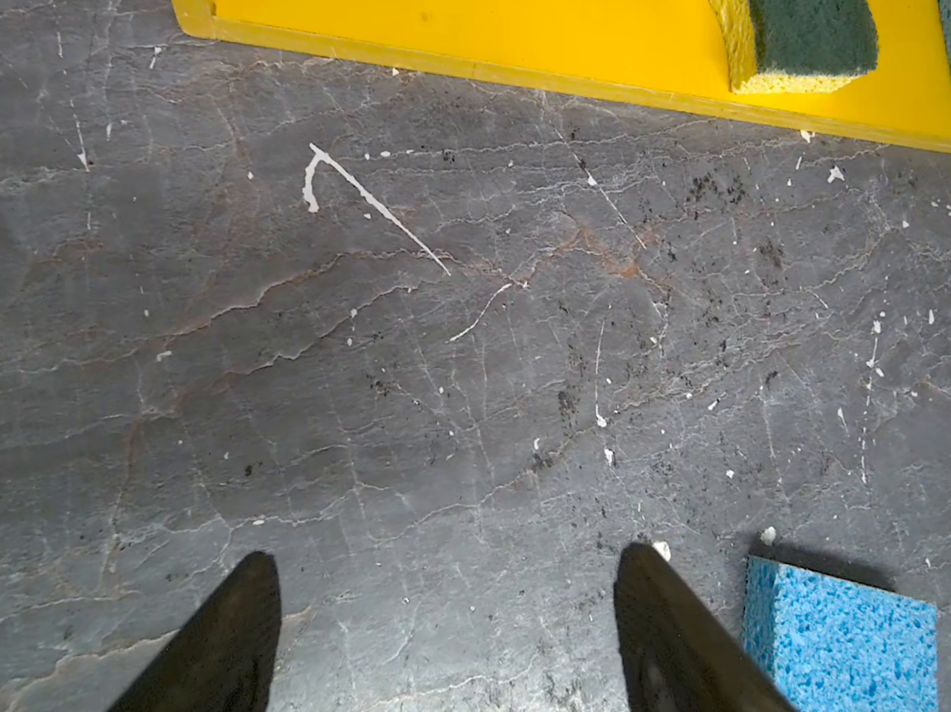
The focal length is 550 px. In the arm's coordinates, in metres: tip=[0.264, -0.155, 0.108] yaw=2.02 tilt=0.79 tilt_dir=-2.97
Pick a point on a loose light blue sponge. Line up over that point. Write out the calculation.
Loose light blue sponge: pixel (855, 667)
Going straight down, the gripper lands at: (374, 523)
Gap right in the picture: about 0.177 m
Gap up in the picture: about -0.051 m
Picture right, in the arm's axes = (cos(yaw), sin(yaw)) = (cos(2.02), sin(2.02)) = (-0.434, 0.901)
Picture up, in the arm's axes = (-sin(yaw), cos(yaw)) = (-0.901, -0.434)
Move = gap right * picture right + gap up * picture up = 0.177 * (-0.434, 0.901) + (-0.051) * (-0.901, -0.434) = (-0.031, 0.182) m
Target = tip + move = (0.264, -0.155) + (-0.031, 0.182) = (0.233, 0.027) m
Length of the move = sqrt((-0.031)^2 + 0.182^2) = 0.185 m
Lined up to begin with (within 0.02 m)? 0.185 >= 0.02, so no
